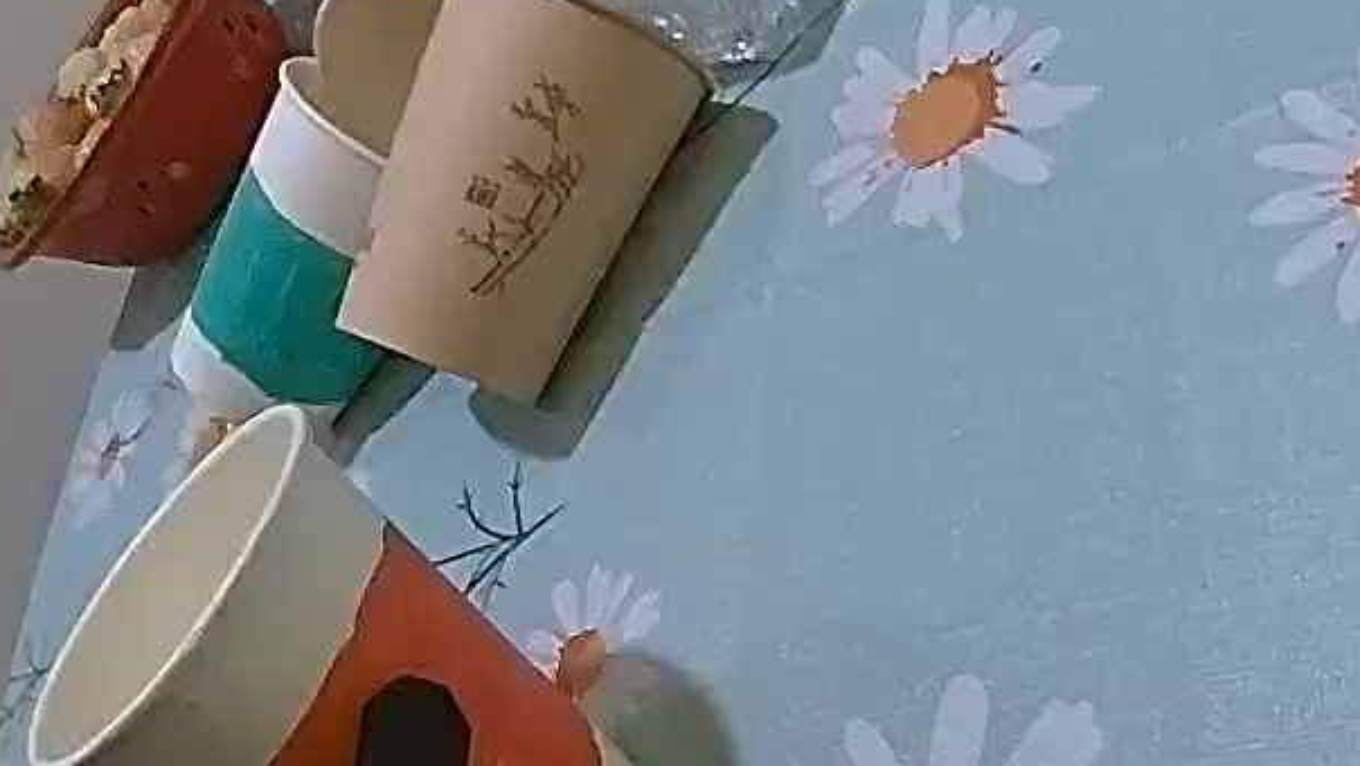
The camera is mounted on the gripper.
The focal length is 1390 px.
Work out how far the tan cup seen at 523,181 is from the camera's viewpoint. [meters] 0.284
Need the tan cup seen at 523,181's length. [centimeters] 8.6
